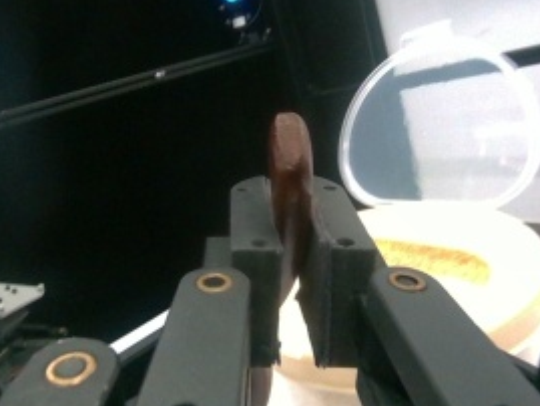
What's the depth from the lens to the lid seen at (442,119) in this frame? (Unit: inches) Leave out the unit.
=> 13.0
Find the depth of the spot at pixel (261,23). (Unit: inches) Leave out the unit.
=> 59.7
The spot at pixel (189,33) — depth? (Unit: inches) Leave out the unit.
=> 53.2
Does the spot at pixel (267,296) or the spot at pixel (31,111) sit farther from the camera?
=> spot at pixel (31,111)
